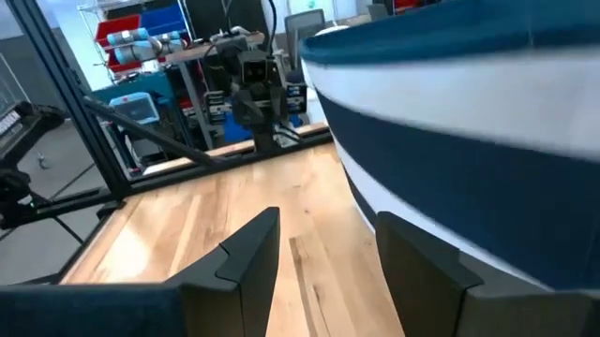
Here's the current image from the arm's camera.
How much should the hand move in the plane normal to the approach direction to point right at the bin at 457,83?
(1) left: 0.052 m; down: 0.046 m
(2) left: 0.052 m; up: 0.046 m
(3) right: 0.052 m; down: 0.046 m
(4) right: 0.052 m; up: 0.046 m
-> 4
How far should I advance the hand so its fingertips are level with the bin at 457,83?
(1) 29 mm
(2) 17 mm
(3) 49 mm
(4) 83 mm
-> 1
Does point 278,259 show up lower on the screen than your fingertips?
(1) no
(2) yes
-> 2
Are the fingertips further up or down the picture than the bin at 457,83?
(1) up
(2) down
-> 2
